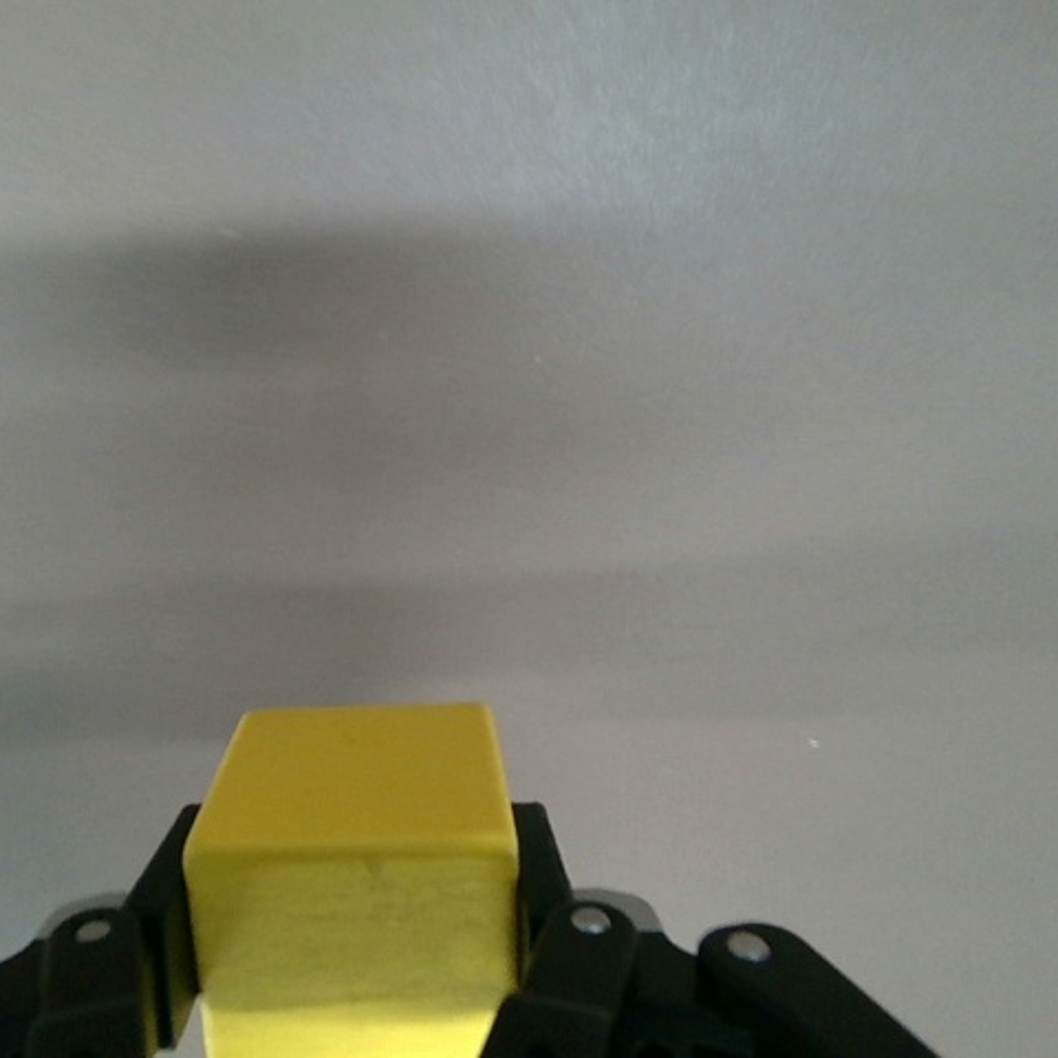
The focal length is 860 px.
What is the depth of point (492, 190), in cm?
21.0
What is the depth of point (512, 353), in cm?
22.5
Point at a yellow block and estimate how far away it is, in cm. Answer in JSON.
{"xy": [351, 849], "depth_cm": 12.4}
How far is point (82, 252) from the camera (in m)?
0.22
